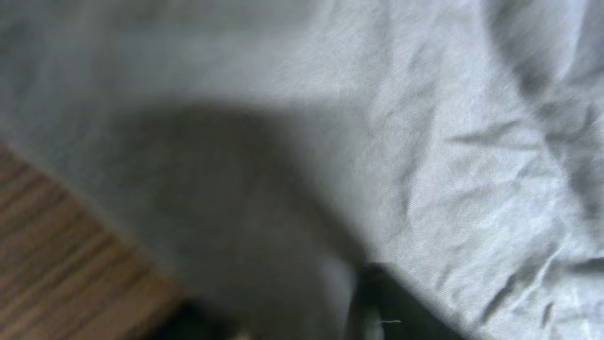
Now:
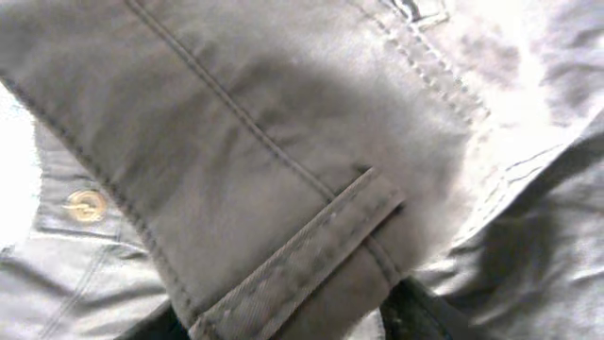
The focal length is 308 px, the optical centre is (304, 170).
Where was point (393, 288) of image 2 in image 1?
on the gripper
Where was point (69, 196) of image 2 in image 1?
out of view
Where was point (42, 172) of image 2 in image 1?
out of view
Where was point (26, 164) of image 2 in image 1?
out of view
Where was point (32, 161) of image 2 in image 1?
out of view
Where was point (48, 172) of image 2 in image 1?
out of view
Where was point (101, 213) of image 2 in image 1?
out of view
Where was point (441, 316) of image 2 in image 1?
on the gripper
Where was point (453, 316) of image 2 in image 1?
on the gripper
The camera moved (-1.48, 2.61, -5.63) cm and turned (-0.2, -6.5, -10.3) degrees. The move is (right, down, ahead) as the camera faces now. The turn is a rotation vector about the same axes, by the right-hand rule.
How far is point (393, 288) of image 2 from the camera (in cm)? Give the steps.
Match in image 1: it moves with the camera, so can't triangulate
Depth by eye ≈ 7.3 cm
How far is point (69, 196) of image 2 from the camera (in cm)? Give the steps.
Match in image 1: out of view, so can't triangulate
Depth by eye ≈ 14.6 cm
